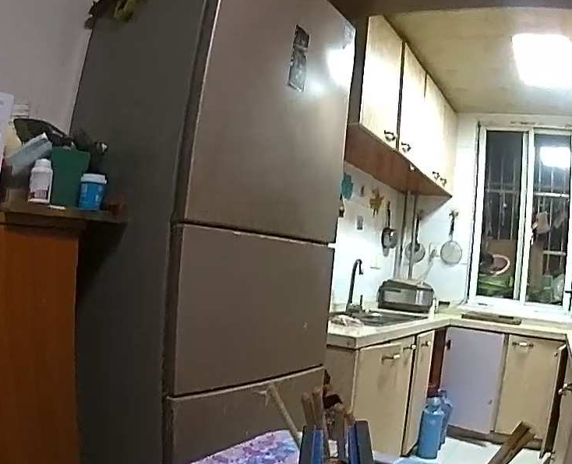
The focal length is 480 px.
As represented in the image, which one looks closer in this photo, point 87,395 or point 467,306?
point 87,395

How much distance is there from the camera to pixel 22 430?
85.2cm

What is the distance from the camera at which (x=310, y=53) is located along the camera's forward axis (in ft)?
3.996

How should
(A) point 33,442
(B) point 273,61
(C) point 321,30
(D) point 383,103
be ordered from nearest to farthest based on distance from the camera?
1. (A) point 33,442
2. (B) point 273,61
3. (C) point 321,30
4. (D) point 383,103

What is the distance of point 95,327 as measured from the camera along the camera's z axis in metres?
1.103

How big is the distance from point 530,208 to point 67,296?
10.596ft

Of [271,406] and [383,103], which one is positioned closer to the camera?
[271,406]

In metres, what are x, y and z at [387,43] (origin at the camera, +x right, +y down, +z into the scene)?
(0.485, -0.967, 2.259)

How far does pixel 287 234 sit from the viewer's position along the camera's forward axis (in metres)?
1.177

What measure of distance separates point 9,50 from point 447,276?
311.0cm

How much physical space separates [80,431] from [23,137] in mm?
771

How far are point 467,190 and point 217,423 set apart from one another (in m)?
2.941

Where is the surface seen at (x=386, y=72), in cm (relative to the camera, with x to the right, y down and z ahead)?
(47.0, -79.9, 224.0)

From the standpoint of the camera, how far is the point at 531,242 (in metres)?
3.220

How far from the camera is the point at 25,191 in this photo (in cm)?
89.5

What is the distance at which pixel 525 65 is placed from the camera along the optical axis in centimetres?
247.4

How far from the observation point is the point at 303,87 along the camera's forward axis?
1199 mm

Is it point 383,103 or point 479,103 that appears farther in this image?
point 479,103

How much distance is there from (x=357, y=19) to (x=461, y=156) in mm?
1748

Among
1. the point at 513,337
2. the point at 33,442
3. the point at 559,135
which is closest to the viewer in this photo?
the point at 33,442

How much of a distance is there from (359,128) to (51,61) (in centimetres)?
131.6

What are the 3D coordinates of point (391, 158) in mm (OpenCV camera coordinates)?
(561, -408, 2546)

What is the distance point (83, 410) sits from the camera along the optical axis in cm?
111.8
